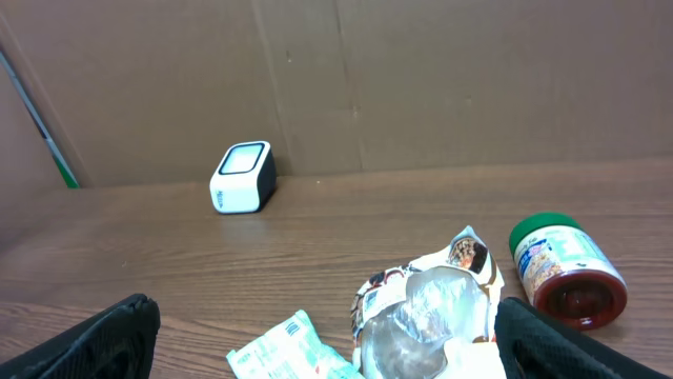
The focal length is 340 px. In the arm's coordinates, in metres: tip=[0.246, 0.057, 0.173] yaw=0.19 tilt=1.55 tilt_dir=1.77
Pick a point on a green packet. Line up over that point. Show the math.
Green packet: at (288, 354)
Where the gripper would land: below the picture
Offset right in the picture ~ -0.068 m
Offset up in the picture ~ 0.121 m
Picture right, in the arm's axes = (cos(yaw), sin(yaw)) = (cos(0.19), sin(0.19)) = (0.982, 0.189)
Picture up, in the arm's axes = (-sin(yaw), cos(yaw)) = (-0.189, 0.982)
Move = offset right * picture right + offset up * picture up = -0.068 * (0.982, 0.189) + 0.121 * (-0.189, 0.982) = (-0.090, 0.106) m
New position = tip + move = (0.246, 0.057) + (-0.090, 0.106) = (0.156, 0.163) m
Length of the move = sqrt((-0.090)**2 + 0.106**2) = 0.139 m
Already lined up (within 0.02 m)? 0.139 >= 0.02, so no
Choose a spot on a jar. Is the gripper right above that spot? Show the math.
Jar: at (573, 282)
Where the gripper would land: below the picture
Offset right in the picture ~ 0.158 m
Offset up in the picture ~ 0.128 m
Picture right, in the arm's axes = (cos(yaw), sin(yaw)) = (cos(0.19), sin(0.19)) = (0.982, 0.189)
Picture up, in the arm's axes = (-sin(yaw), cos(yaw)) = (-0.189, 0.982)
Move = offset right * picture right + offset up * picture up = 0.158 * (0.982, 0.189) + 0.128 * (-0.189, 0.982) = (0.131, 0.156) m
New position = tip + move = (0.246, 0.057) + (0.131, 0.156) = (0.377, 0.213) m
Length of the move = sqrt(0.131**2 + 0.156**2) = 0.204 m
Lined up (within 0.02 m)? 0.204 >= 0.02, so no
